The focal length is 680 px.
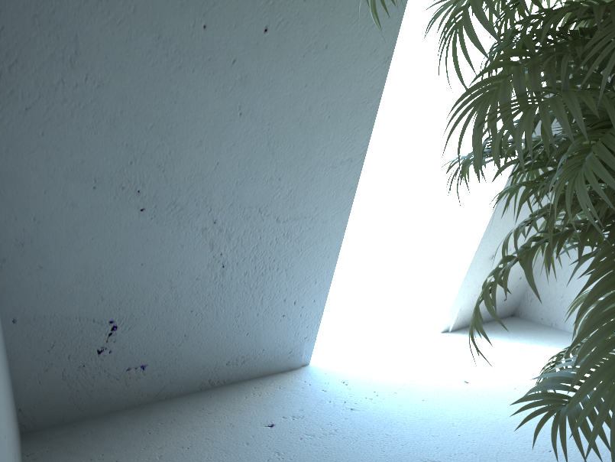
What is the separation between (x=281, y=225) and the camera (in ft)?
7.39

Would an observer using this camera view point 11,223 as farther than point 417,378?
No

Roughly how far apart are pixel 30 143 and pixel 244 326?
111 centimetres

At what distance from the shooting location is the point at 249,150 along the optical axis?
1987 mm

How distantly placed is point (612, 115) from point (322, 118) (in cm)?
123

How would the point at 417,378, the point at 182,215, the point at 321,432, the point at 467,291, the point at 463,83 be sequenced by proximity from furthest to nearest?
1. the point at 467,291
2. the point at 417,378
3. the point at 321,432
4. the point at 182,215
5. the point at 463,83

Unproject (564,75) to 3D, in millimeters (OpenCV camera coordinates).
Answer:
(326, -197, 839)

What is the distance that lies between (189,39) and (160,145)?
32cm

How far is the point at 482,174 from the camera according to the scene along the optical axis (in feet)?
2.90

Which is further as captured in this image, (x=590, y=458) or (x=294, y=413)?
(x=294, y=413)

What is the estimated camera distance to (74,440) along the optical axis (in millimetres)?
2364

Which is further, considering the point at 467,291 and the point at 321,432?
the point at 467,291

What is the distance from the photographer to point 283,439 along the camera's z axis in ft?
7.21

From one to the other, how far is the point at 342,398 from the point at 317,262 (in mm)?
504

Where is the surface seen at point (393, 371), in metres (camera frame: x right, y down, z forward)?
(0.34, 0.56, 2.71)

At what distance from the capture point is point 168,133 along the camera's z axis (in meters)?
1.84

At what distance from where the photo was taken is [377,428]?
2204 mm

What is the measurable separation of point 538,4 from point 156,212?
1.22 m

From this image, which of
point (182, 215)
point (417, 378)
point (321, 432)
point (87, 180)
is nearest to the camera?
point (87, 180)

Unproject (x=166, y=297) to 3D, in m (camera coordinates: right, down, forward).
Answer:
(-0.47, 0.22, 2.27)

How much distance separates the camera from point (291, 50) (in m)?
1.81

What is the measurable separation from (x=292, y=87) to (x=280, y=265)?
72 centimetres

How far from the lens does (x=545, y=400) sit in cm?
105
